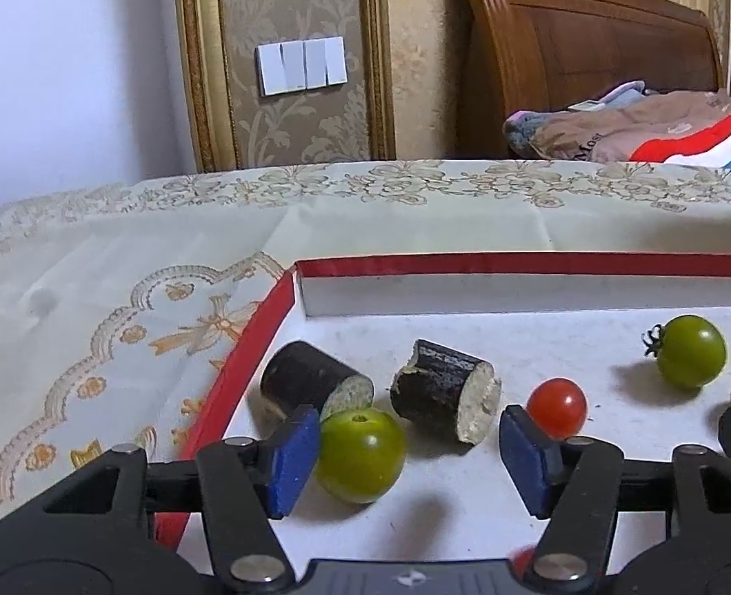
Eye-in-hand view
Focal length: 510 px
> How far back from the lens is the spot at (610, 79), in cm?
The spot at (610, 79) sits about 133.9 cm away.
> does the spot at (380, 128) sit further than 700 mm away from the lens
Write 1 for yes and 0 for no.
1
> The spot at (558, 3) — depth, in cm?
Around 115.9 cm.
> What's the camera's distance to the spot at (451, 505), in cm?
The depth is 17.7 cm.
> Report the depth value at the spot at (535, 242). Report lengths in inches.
It's 14.2 in away.
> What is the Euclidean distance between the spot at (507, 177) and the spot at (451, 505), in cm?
Straight line: 39.2 cm.
